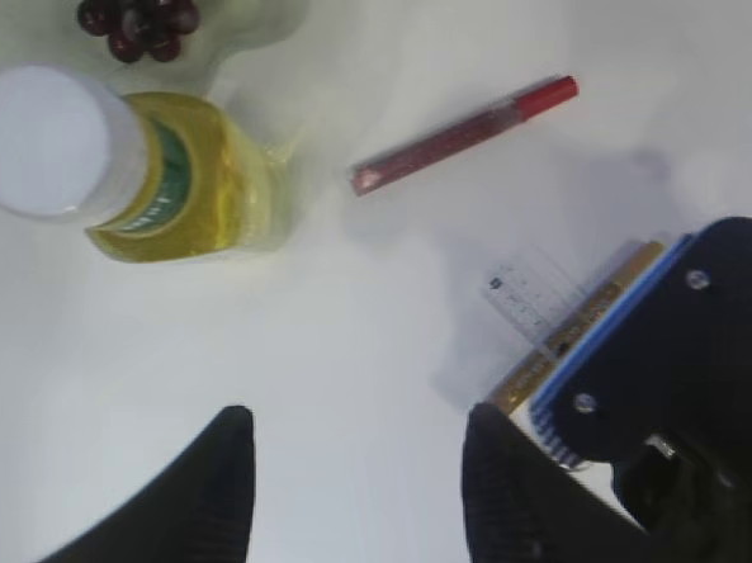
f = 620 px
1. Up or down from the gripper's aim in the wrist cam: how far to the grape at (124, 50)?
A. 0.07 m up
B. 0.07 m down
A
2. Which way should the end effector shift to line up with the bottle at (152, 171), left or right?
A. right
B. left
B
3. Say the depth of the grape at (124, 50).
A. 0.15 m
B. 0.33 m
C. 0.22 m
B
4. remaining gripper advance to the bottle at (152, 171)?
A. 0.05 m
B. 0.03 m
C. 0.04 m
D. 0.07 m
D
5. Find how much the bottle at (152, 171) is above or below the end effector axis, per the wrist camera.
A. 0.04 m down
B. 0.04 m up
B
